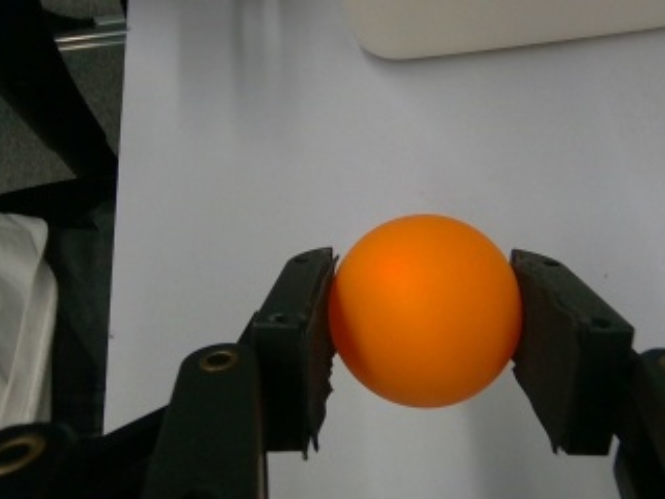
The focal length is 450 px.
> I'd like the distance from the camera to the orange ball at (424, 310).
Roughly 7.5 centimetres.
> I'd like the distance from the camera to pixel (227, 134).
Roughly 27.4 centimetres.
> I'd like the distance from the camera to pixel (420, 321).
Roughly 7.5 centimetres.
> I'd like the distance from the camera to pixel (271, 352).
Roughly 7.1 centimetres.
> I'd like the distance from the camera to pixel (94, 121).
Roughly 50.9 centimetres.
